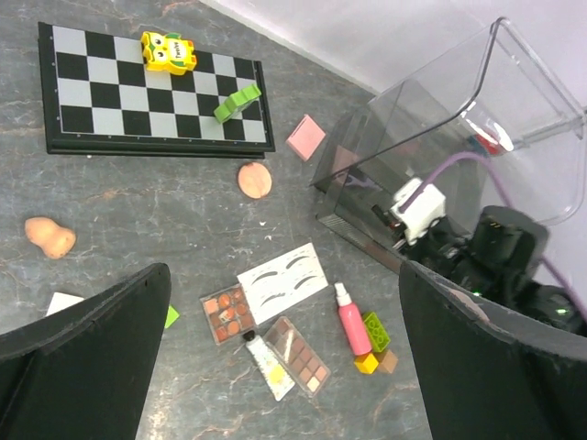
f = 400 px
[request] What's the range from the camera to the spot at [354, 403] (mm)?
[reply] 665 mm
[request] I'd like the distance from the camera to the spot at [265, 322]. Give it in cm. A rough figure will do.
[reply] 61 cm
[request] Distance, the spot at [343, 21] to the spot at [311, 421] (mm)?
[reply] 681 mm
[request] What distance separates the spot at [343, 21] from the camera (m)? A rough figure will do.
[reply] 0.71 m
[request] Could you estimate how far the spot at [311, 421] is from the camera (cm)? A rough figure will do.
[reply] 61 cm
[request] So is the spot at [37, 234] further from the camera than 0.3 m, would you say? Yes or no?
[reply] Yes
